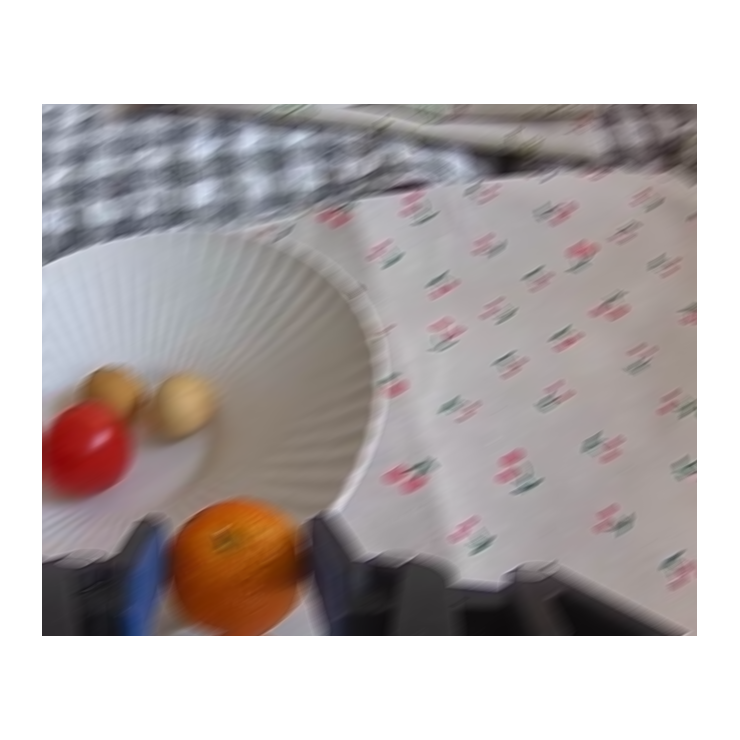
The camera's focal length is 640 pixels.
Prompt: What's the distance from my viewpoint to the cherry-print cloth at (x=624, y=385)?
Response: roughly 26.7 cm

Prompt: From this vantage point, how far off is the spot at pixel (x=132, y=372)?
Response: roughly 28.4 cm

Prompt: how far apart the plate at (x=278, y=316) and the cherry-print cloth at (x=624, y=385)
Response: roughly 15.4 cm

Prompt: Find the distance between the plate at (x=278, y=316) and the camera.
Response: roughly 27.6 cm

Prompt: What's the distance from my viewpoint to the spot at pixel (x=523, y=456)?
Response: roughly 25.3 cm

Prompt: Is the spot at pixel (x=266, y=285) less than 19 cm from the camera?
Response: no

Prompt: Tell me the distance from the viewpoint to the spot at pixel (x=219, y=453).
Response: roughly 25.4 cm

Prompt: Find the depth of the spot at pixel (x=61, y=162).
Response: roughly 36.4 cm

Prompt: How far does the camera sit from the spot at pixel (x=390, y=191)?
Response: roughly 34.9 cm

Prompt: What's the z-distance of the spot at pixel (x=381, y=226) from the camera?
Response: roughly 33.5 cm

